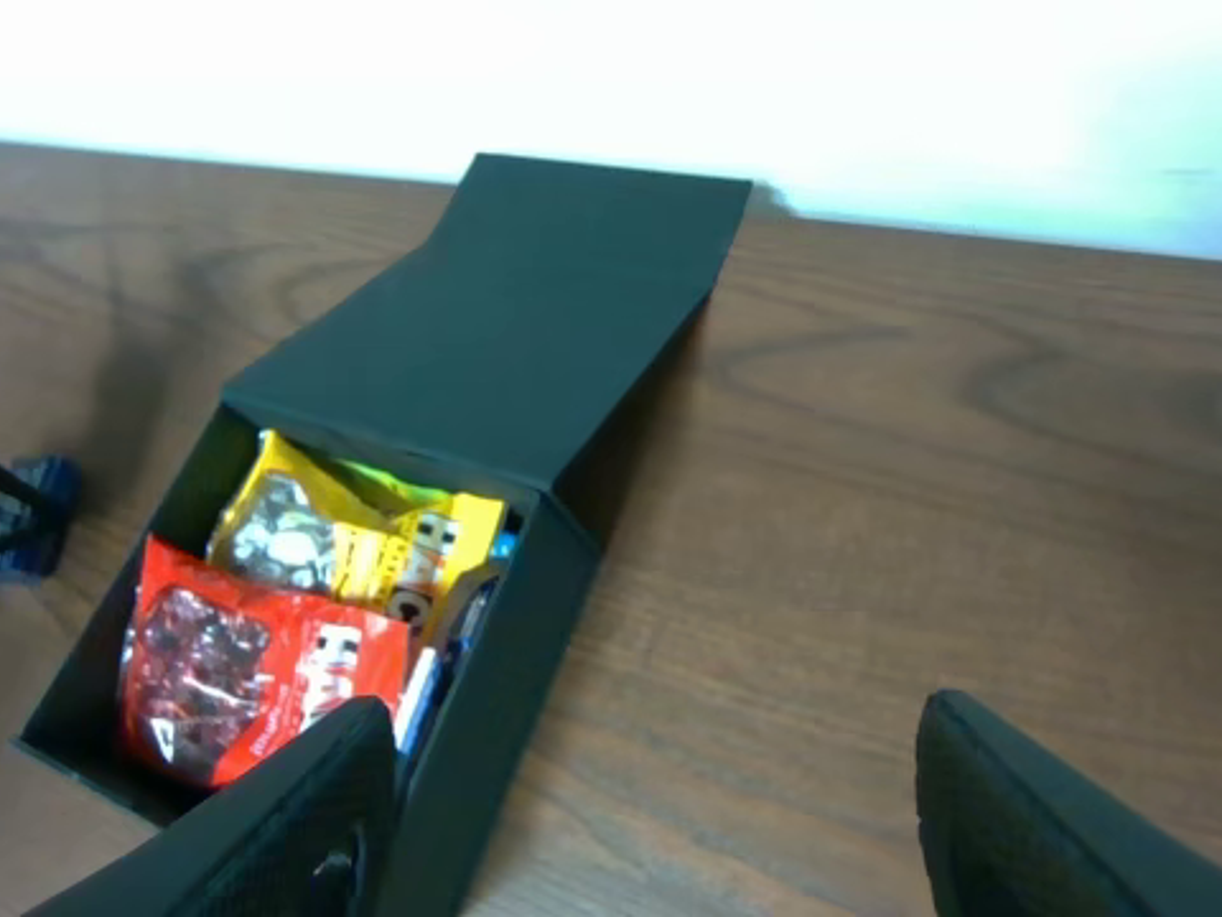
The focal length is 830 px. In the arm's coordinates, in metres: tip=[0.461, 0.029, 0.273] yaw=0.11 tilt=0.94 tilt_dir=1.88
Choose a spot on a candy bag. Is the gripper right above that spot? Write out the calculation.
Candy bag: at (253, 653)
Spot straight below the gripper: (823, 854)
Offset right in the picture ≈ -0.233 m
Offset up in the picture ≈ 0.076 m
Picture right, in the arm's axes = (cos(yaw), sin(yaw)) = (cos(0.11), sin(0.11)) = (0.994, 0.110)
Picture up, in the arm's axes = (-sin(yaw), cos(yaw)) = (-0.110, 0.994)
Move = offset right * picture right + offset up * picture up = -0.233 * (0.994, 0.110) + 0.076 * (-0.110, 0.994) = (-0.240, 0.050) m
New position = tip + move = (0.461, 0.029) + (-0.240, 0.050) = (0.221, 0.079) m
Length of the move = sqrt((-0.240)^2 + 0.050^2) = 0.245 m
Lined up (within 0.02 m)? 0.245 >= 0.02, so no
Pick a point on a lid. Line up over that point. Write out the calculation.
Lid: at (474, 360)
Spot straight below the gripper: (823, 854)
Offset right in the picture ≈ -0.151 m
Offset up in the picture ≈ 0.227 m
Picture right, in the arm's axes = (cos(yaw), sin(yaw)) = (cos(0.11), sin(0.11)) = (0.994, 0.110)
Picture up, in the arm's axes = (-sin(yaw), cos(yaw)) = (-0.110, 0.994)
Move = offset right * picture right + offset up * picture up = -0.151 * (0.994, 0.110) + 0.227 * (-0.110, 0.994) = (-0.175, 0.209) m
New position = tip + move = (0.461, 0.029) + (-0.175, 0.209) = (0.286, 0.238) m
Length of the move = sqrt((-0.175)^2 + 0.209^2) = 0.273 m
Lined up before the move (within 0.02 m)? 0.273 >= 0.02, so no
